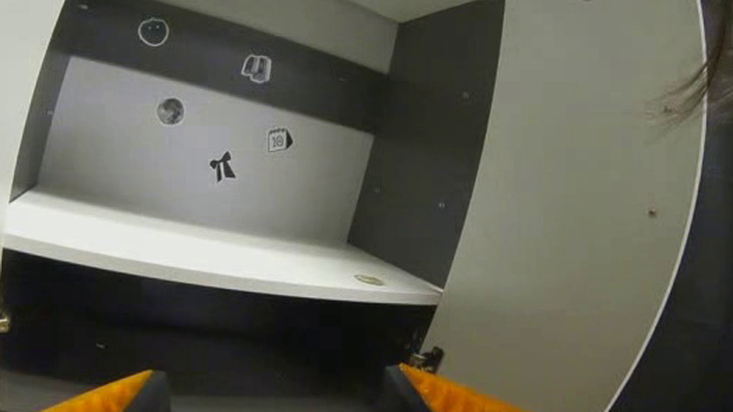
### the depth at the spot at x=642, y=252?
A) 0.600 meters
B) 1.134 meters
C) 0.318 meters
C

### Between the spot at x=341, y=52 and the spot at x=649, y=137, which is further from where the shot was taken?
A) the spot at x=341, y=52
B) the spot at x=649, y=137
A

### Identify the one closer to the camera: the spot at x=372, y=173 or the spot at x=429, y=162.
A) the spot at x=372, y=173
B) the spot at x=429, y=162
B

